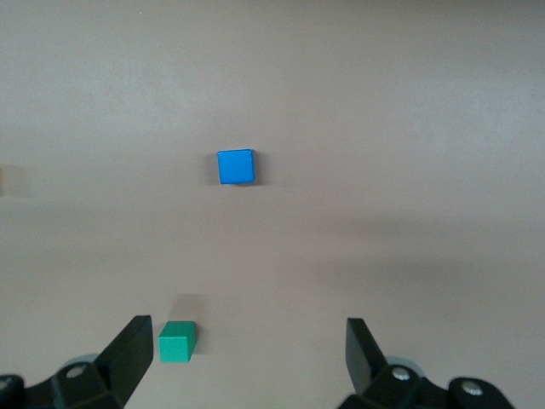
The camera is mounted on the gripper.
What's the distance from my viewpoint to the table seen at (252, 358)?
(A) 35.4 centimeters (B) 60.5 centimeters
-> B
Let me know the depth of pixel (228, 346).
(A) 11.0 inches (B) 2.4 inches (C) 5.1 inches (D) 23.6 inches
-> D
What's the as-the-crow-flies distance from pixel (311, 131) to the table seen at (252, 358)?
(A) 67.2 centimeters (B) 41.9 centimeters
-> B
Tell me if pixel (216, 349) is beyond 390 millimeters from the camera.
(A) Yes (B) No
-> A
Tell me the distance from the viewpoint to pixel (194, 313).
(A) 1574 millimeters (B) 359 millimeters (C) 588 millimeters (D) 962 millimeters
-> C
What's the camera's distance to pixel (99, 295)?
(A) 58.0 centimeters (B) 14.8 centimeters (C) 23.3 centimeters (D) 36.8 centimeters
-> A
